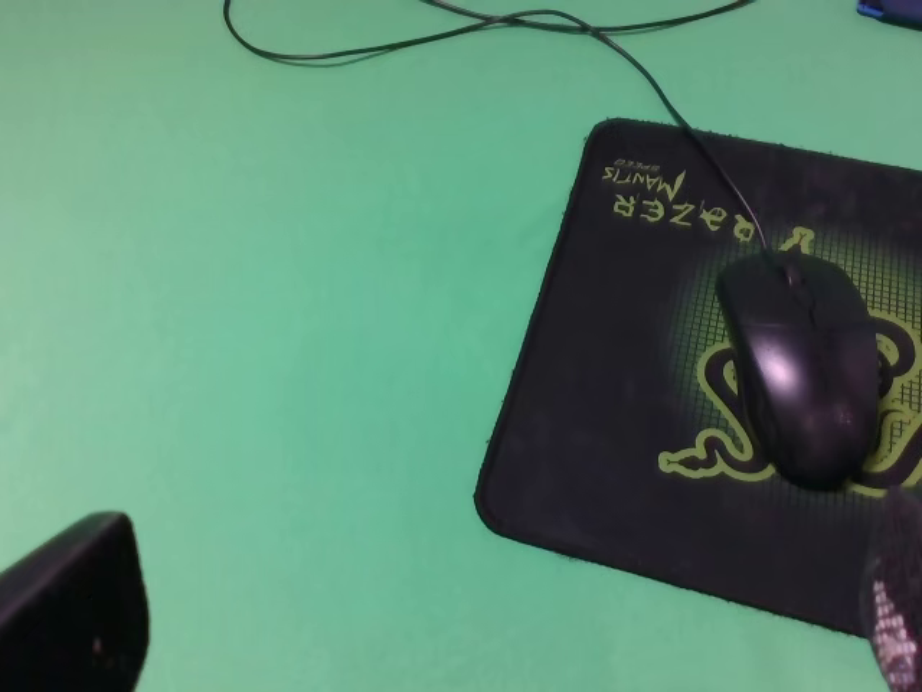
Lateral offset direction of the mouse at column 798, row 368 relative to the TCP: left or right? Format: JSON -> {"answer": "right"}
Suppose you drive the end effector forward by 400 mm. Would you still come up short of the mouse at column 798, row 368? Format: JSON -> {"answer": false}
